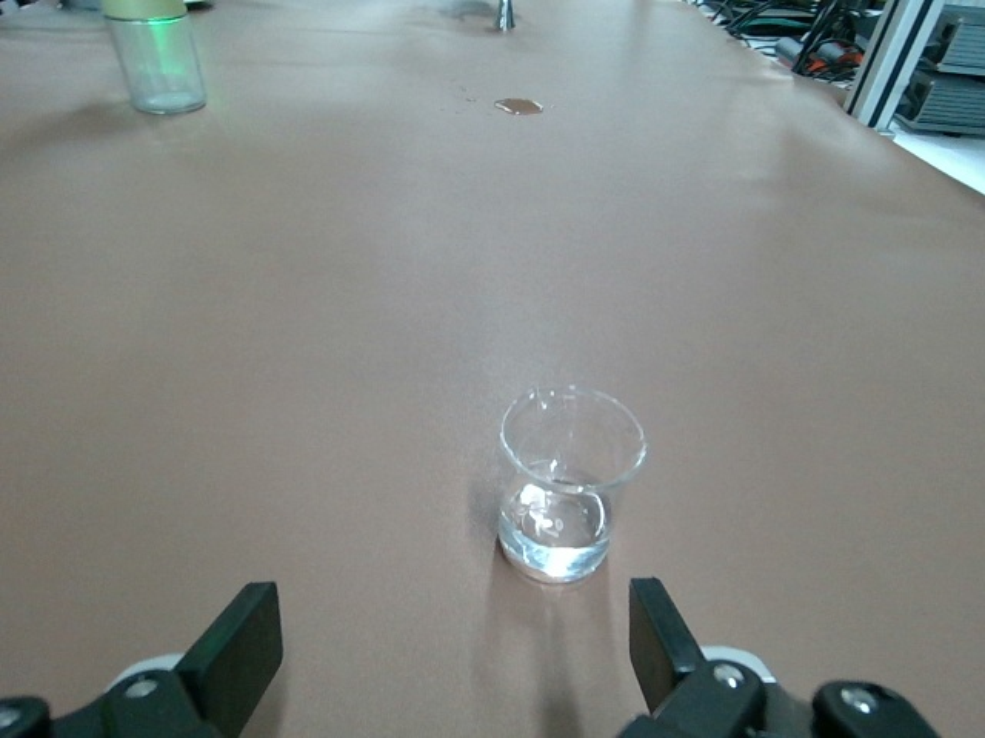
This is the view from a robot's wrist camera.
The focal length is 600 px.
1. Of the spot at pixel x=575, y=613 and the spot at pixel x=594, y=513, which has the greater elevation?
the spot at pixel x=594, y=513
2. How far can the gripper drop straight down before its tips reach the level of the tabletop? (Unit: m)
0.053 meters
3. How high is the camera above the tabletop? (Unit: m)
0.205 meters
